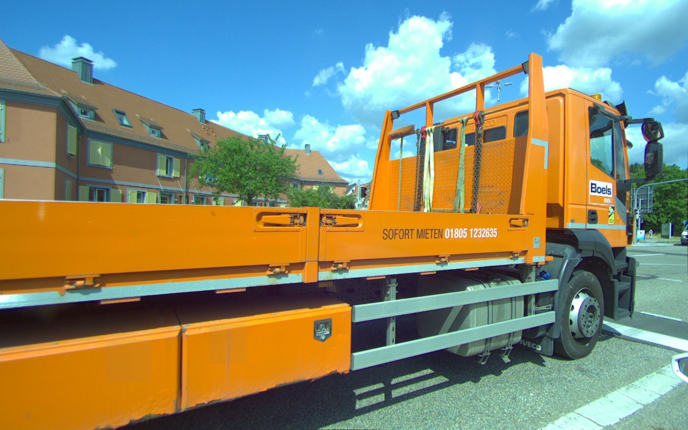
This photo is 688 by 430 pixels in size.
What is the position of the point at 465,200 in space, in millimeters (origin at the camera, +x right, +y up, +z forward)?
(1380, 187, 4100)

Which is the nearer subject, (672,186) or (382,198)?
(382,198)

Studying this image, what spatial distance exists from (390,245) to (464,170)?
216cm

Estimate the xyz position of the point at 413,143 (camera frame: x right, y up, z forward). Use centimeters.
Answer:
(91, 98, 481)

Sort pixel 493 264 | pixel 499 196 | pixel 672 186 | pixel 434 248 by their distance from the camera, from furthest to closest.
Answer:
pixel 672 186 → pixel 499 196 → pixel 493 264 → pixel 434 248

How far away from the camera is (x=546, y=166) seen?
149 inches

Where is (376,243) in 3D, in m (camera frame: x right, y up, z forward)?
(0.19, -0.16, 2.29)

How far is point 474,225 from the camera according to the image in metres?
2.78

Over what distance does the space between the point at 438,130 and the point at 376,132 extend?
3.06ft

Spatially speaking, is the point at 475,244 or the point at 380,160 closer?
the point at 475,244

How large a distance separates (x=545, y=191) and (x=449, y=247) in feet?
6.23

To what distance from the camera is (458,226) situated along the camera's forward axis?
8.75 feet

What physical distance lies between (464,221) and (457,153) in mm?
1646

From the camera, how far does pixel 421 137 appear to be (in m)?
4.66

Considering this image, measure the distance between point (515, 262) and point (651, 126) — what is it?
99.0 inches

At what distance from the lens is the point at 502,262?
307 cm

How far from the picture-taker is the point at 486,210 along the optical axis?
12.6 feet

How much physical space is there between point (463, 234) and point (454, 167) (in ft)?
5.37

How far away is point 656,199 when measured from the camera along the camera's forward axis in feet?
218

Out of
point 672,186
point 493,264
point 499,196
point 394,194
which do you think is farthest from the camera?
point 672,186

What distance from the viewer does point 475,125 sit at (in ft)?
13.0

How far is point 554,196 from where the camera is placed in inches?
149

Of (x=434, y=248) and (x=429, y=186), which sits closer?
(x=434, y=248)
